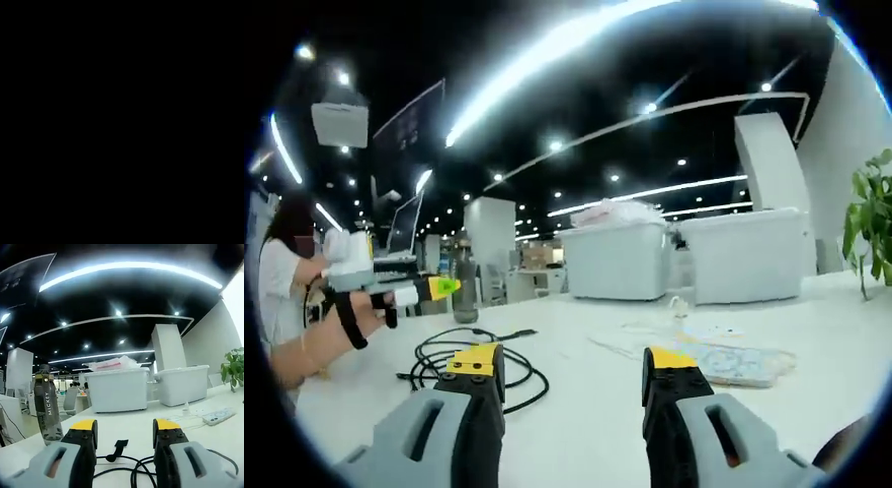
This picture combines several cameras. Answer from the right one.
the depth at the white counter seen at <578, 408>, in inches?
Roughly 6.7 in
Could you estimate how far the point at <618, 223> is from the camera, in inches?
Roughly 27.4 in
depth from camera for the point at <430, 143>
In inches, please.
Roughly 23.2 in
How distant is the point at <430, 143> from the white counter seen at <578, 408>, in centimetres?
Roughly 87.8 cm
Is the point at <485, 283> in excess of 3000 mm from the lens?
Yes
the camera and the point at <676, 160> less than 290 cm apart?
No
